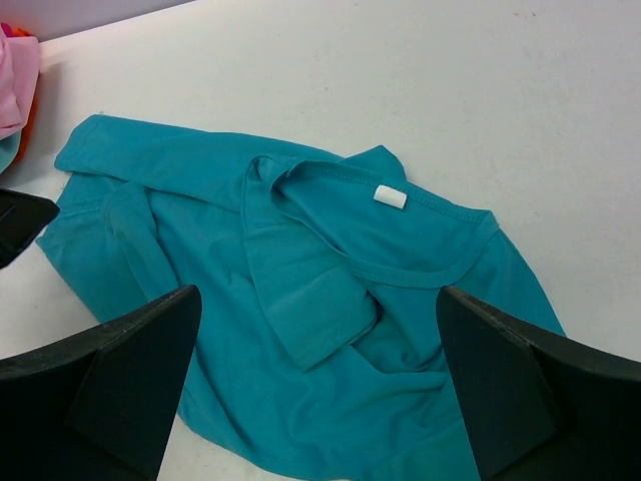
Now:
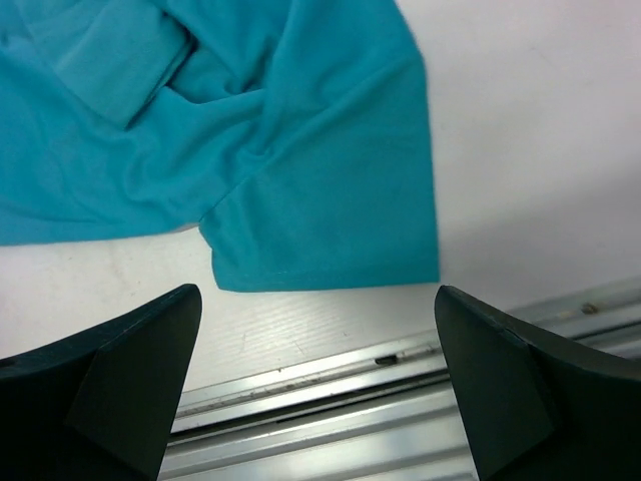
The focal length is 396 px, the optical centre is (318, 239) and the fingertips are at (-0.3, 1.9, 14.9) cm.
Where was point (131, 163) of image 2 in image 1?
[301, 403]
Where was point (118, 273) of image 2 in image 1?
out of view
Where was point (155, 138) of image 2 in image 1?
[330, 388]
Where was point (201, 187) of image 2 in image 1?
[364, 445]
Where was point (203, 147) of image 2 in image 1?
[371, 406]
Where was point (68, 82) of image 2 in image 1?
[274, 325]
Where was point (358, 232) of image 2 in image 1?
out of view
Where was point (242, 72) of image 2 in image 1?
[425, 353]
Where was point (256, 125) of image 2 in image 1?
[426, 398]
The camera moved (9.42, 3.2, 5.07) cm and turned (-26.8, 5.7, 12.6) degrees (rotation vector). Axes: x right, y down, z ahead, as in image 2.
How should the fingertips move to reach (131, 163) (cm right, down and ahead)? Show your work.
Match in image 1: (301, 403)
Lens distortion: small
Without the rotation = (301, 403) rotated by (26.8, -5.7, -12.6) degrees = (278, 215)
Parallax in x = 278 - 131 = 147 px
Pixels from centre = 278 - 318 = -40 px
Depth = (focal length * move right - pixels from centre * move ahead) / parallax = (396 * 9.42 - (-40) * 5.07) / 147 = (3730.32 - (-202.8)) / 147 = 3933.12 / 147 = 26.8 cm
Right of the camera = (x - centre x) * depth / focal length = (131 - 318) * 26.8 / 396 = -12.7 cm
Down from the camera = (y - centre y) * depth / focal length = (163 - 239) * 26.8 / 396 = -5.1 cm
From the fingertips = (right, down, depth) - fingertips = (-12.7, -5.1, 26.8) - (-0.3, 1.9, 14.9) = (-12.4, -7.0, 11.9) cm
Between the fingers? no
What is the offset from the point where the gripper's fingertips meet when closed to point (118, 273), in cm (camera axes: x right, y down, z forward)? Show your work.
Match in image 1: out of view, so can't triangulate
Depth by eye ~ 28.6 cm
Right of the camera ~ -14.6 cm
Down from the camera ~ 2.5 cm
From the fingertips = (right, down, depth) - fingertips = (-14.6, 2.5, 28.6) - (-0.3, 1.9, 14.9) = (-14.3, 0.6, 13.7) cm
Between the fingers? no
